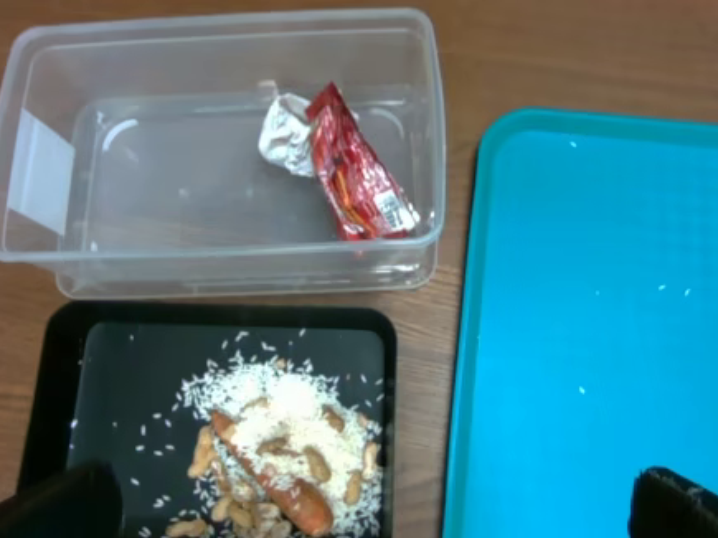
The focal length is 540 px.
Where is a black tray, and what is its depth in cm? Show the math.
Position in the image: (124, 349)
Edges: (28, 433), (393, 443)
Apparent span = sqrt((393 - 28)^2 + (443 - 433)^2) = 365 px
Real span ≈ 27.1 cm
Distance from the camera = focal length * real span / apparent span = 540 * 27.1 / 365 = 40.1 cm
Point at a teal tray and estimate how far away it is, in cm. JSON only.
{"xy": [661, 349], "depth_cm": 42.7}
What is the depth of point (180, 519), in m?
0.405
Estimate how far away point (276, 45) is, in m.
0.400
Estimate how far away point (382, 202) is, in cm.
40.9
